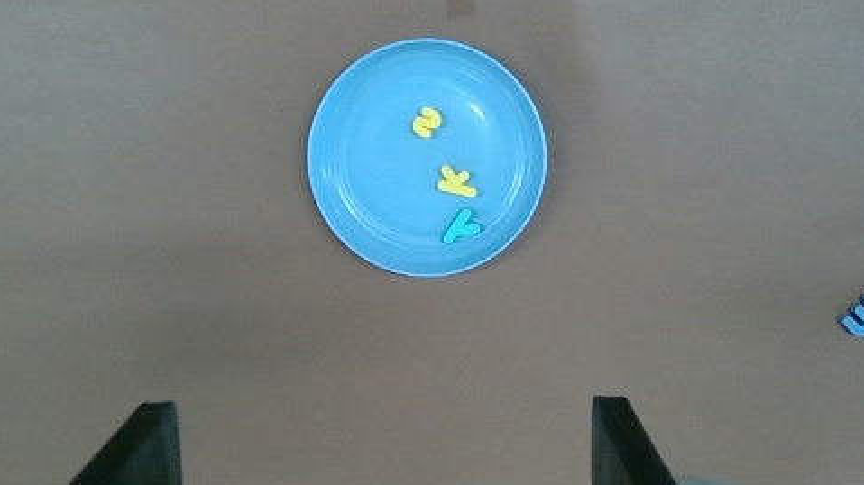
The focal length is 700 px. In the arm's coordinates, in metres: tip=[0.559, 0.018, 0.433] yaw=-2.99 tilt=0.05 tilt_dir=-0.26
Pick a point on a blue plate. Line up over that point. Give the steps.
Blue plate: pixel (424, 105)
Spot straight below the gripper: (443, 186)
Offset right in the image ≈ -0.014 m
Offset up in the image ≈ 0.068 m
Image right, in the arm's axes = (cos(yaw), sin(yaw)) = (cos(-2.99), sin(-2.99)) = (-0.989, -0.151)
Image up, in the arm's axes = (-sin(yaw), cos(yaw)) = (0.151, -0.989)
Move = offset right × image right + offset up × image up = -0.014 × (-0.989, -0.151) + 0.068 × (0.151, -0.989) = (0.024, -0.065) m
Target = tip + move = (0.559, 0.018) + (0.024, -0.065) = (0.583, -0.047) m
Distance to move = √(0.024² + (-0.065)²) = 0.069 m
Lined up before the move (within 0.02 m)? 0.069 ≥ 0.02, so no
